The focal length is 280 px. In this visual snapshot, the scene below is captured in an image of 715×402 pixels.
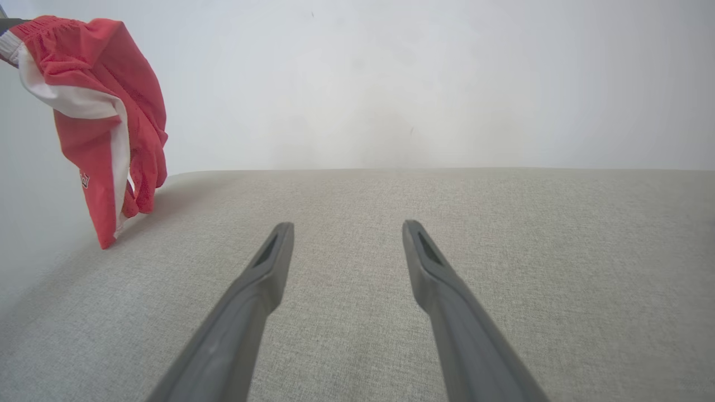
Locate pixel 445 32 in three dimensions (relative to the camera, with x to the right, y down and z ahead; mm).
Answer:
(151, -280, 451)

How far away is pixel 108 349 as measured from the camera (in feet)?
0.64

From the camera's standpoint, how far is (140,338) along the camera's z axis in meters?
0.20

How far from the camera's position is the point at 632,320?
150mm

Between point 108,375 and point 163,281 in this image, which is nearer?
point 108,375

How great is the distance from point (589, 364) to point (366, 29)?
1.765 ft

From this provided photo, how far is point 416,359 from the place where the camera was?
6.04 inches

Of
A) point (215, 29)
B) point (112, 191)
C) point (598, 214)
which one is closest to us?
point (598, 214)

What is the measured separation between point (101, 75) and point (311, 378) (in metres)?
0.34

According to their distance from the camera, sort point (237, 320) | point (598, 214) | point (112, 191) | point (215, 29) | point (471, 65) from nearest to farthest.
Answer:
point (237, 320) → point (598, 214) → point (112, 191) → point (471, 65) → point (215, 29)

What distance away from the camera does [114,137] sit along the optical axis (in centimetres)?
28.1

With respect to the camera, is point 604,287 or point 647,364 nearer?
point 647,364

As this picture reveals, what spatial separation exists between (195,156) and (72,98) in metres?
0.64

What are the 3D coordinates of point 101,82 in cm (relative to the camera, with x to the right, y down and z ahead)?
(-25.2, -11.6, 26.1)

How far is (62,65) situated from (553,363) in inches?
16.58

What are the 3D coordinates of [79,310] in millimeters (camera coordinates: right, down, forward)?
(-248, 101, 235)

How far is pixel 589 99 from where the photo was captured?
1.404ft

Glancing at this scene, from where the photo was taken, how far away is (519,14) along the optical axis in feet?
1.33

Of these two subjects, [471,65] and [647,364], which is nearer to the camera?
[647,364]

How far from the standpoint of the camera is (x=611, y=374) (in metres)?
0.13

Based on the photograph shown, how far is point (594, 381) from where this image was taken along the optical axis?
129 millimetres

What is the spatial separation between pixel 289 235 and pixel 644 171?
0.42 meters

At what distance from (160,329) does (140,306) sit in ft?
0.13
